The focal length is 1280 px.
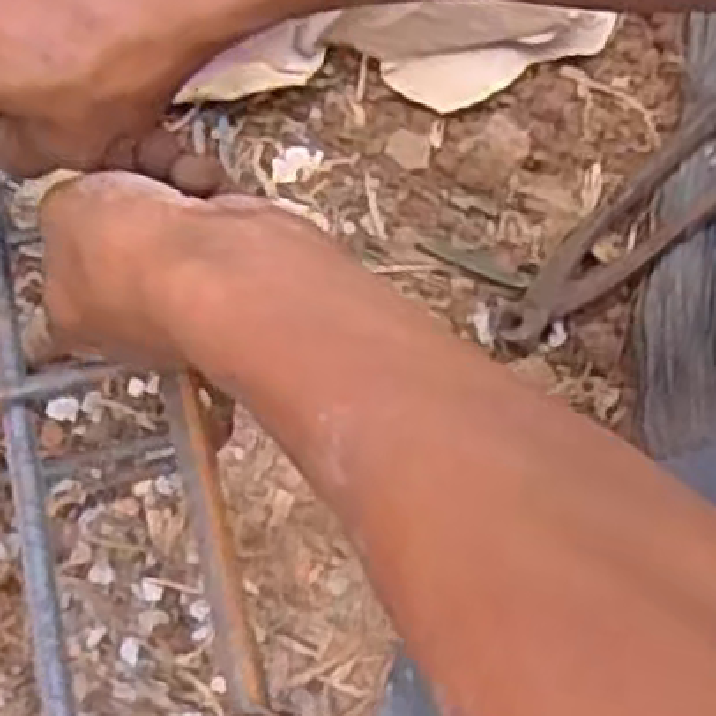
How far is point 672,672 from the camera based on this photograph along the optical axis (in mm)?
226

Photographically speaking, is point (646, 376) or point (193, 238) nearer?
point (193, 238)

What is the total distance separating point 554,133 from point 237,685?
398 millimetres

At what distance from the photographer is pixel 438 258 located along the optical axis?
68.0 centimetres

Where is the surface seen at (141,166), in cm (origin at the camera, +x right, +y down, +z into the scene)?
(-6.7, -6.0, 39.5)

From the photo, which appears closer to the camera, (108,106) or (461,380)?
(461,380)

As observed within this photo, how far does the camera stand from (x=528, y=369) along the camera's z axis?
665 millimetres

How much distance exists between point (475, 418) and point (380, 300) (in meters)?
0.053

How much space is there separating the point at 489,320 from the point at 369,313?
1.199ft

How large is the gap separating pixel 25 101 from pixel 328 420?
136mm

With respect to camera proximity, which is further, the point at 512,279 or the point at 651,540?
the point at 512,279

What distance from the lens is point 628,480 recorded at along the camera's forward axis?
0.889 feet

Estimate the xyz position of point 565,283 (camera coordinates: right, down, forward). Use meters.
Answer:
(0.107, -0.039, 0.664)

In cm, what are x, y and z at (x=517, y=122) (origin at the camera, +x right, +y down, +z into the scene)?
(8.7, -12.9, 69.9)

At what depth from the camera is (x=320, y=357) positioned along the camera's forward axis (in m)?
0.302

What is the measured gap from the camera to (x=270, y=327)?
1.030ft

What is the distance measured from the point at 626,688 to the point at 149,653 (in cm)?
41.9

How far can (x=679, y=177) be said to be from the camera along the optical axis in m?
0.658

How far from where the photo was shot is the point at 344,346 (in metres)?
0.304

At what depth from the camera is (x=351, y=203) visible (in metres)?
0.687

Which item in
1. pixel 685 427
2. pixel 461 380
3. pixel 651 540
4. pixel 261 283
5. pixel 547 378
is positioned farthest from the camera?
pixel 547 378

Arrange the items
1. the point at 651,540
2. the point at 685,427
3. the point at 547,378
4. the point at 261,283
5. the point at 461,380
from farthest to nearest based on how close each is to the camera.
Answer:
the point at 547,378, the point at 685,427, the point at 261,283, the point at 461,380, the point at 651,540

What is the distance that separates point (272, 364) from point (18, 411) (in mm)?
160
